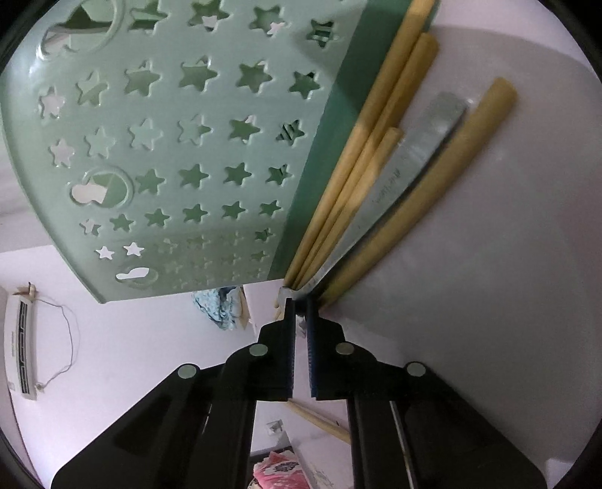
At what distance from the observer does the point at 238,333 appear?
139.1 cm

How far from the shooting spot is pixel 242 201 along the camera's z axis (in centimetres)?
8.9

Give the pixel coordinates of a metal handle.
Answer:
[421,151]

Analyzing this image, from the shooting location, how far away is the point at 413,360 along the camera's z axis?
7.1cm

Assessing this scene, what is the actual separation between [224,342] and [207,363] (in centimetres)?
18.3

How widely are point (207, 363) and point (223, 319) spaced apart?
1.207 feet

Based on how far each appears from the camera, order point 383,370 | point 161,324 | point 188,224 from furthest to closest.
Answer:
point 161,324 → point 188,224 → point 383,370

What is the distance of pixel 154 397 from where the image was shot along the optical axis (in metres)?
0.049

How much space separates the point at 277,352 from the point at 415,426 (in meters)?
0.056

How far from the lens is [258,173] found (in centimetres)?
8.2

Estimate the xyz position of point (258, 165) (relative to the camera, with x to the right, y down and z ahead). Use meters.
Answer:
(-0.015, -0.030, 0.079)

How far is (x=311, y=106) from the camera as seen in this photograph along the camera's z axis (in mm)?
66

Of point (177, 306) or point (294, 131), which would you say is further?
point (177, 306)

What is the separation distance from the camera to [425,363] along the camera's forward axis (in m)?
0.066

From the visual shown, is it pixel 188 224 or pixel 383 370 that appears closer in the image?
pixel 383 370

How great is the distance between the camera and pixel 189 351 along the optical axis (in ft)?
4.074

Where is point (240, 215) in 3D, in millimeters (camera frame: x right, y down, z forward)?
(-24, -14, 95)

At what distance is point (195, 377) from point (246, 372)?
0.017 m
